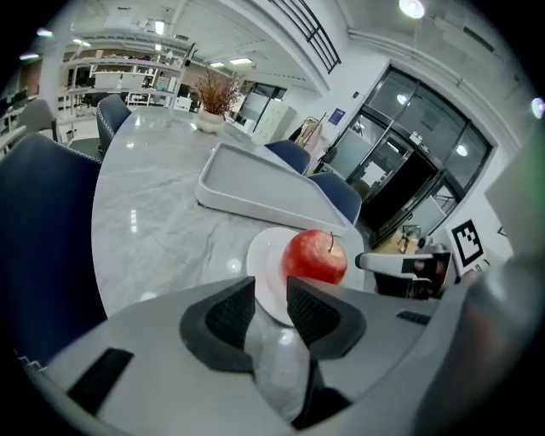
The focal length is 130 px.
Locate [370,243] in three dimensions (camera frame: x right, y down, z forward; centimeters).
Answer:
(244.5, 68.2, 273.5)

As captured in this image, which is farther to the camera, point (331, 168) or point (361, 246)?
point (331, 168)

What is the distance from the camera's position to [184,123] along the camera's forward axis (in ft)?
1.425

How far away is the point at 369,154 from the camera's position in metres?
2.659

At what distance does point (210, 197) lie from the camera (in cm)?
18.4

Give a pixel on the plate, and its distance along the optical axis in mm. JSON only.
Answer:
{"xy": [264, 259], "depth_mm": 172}

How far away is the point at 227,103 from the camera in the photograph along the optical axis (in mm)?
396

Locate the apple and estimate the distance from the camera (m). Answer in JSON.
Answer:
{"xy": [314, 255], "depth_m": 0.133}

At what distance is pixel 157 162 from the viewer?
0.670 ft

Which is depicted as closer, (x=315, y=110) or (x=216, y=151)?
(x=216, y=151)

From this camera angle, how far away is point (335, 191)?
2.369 ft

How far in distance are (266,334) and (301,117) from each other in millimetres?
4541

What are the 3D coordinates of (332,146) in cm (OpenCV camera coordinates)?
(145.5, -170.7, 271.3)

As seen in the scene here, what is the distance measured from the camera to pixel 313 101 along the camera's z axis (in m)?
2.911

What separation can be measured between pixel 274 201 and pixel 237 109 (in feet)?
20.202

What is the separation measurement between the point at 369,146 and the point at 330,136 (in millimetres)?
1052

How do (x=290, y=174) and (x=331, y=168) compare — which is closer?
(x=290, y=174)

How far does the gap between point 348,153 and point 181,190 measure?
398.0 cm

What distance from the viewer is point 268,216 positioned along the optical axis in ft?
0.776
